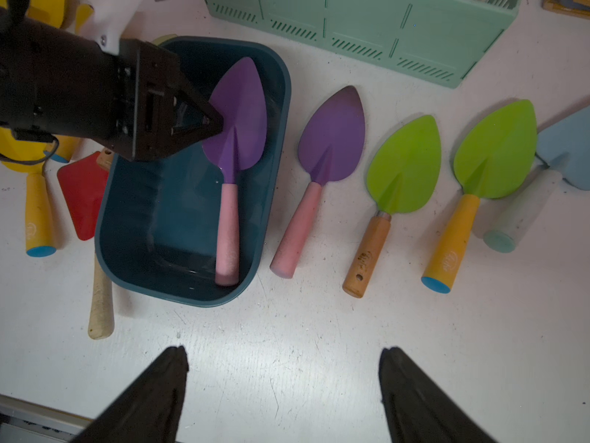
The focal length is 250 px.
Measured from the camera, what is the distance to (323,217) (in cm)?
29.0

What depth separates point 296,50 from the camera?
0.319m

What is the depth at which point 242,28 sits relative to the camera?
0.328 meters

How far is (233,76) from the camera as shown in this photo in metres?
0.251

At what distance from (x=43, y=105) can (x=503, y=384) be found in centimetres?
43.3

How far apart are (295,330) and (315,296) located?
41 mm

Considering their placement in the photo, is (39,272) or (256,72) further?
(39,272)

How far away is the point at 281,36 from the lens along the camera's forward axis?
1.058ft

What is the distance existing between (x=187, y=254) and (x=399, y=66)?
1.078ft

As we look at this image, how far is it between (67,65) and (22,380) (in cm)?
35.8

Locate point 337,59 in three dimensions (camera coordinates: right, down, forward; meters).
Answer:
(0.053, -0.191, 0.315)

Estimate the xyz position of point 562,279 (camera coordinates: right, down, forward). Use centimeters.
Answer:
(27.9, 5.6, 26.7)

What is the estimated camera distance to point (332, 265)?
0.926 ft

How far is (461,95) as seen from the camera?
0.299m

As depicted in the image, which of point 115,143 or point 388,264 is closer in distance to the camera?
point 115,143

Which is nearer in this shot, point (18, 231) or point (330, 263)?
point (330, 263)

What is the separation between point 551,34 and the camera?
0.301 metres
